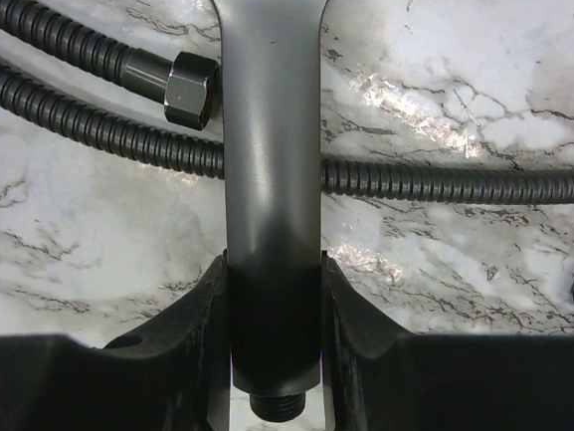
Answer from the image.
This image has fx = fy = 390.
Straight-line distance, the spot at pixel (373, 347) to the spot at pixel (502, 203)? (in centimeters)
It's about 11.4 centimeters.

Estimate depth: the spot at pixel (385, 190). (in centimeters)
Its depth is about 14.5 centimeters.

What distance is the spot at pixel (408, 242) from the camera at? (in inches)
The spot at pixel (408, 242) sits about 6.6 inches away.

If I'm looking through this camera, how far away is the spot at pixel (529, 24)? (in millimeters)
It's 138 millimeters away.

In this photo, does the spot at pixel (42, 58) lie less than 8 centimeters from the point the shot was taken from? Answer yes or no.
no

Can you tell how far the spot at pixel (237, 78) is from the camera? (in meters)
0.114 meters or so.

